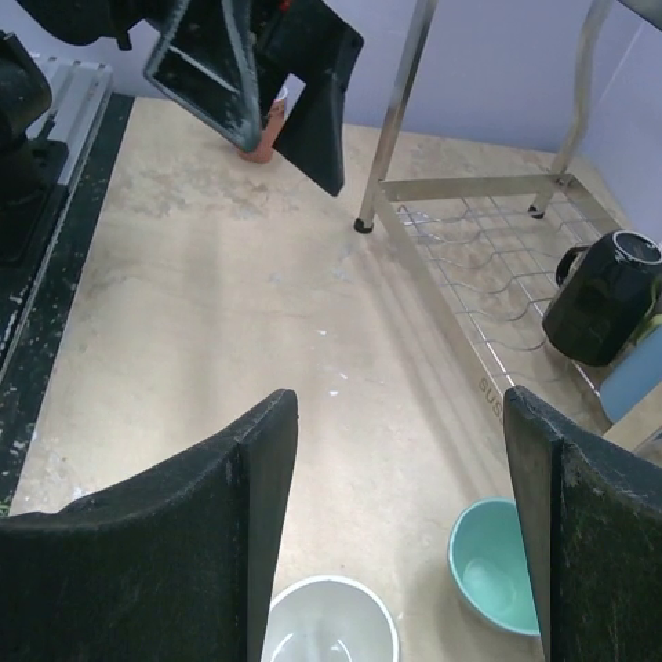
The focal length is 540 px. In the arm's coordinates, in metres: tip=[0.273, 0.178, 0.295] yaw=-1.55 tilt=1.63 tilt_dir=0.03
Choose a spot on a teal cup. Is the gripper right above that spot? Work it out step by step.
Teal cup: pixel (487, 555)
Spot straight below the gripper: (304, 645)
Gap right in the picture ≈ 0.128 m
Gap up in the picture ≈ 0.065 m
Picture right, in the arm's axes = (cos(yaw), sin(yaw)) = (cos(-1.55), sin(-1.55)) = (0.021, -1.000)
Picture up, in the arm's axes = (-sin(yaw), cos(yaw)) = (1.000, 0.021)
Move = gap right * picture right + gap up * picture up = 0.128 * (0.021, -1.000) + 0.065 * (1.000, 0.021) = (0.068, -0.127) m
Goal = tip + move = (0.273, 0.178) + (0.068, -0.127) = (0.341, 0.051) m
Length of the move = sqrt(0.068^2 + (-0.127)^2) = 0.144 m
Lined up (within 0.02 m)? 0.144 >= 0.02, so no
